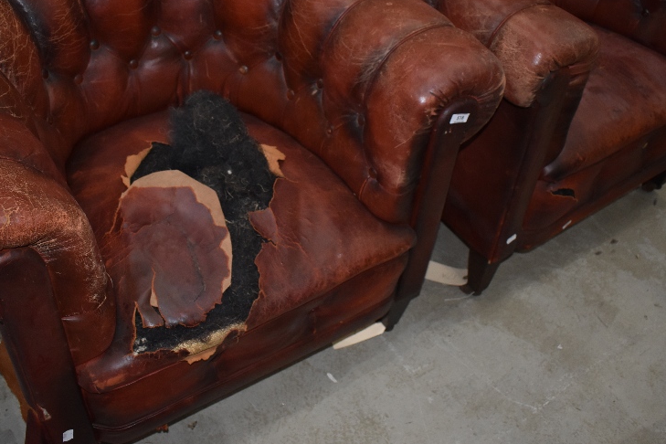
<question>Checking: how far is the black horsehair stuffing at <238, 196> from the button-tufted chair back at <158, 40> (metres)?</question>
<answer>about 0.32 metres</answer>
<question>Please report how much more distance separates the camera from the spot at <590, 121> than from the leather seat cushion at <281, 262>. Use metres.</question>
<answer>about 0.28 metres</answer>
<question>How far from the leather seat cushion at <281, 262> is the spot at <348, 70> (metres)?</question>
<answer>about 0.31 metres</answer>
<question>Depth of the black horsehair stuffing from the viewer (metres)?</question>
<answer>about 1.50 metres</answer>
<question>What's the depth to the button-tufted chair back at <158, 40> (metres)?</question>
<answer>about 1.62 metres</answer>
<question>Estimate the distance that separates the spot at <546, 41> and the spot at <590, 121>. Use metres.</question>
<answer>about 0.31 metres</answer>
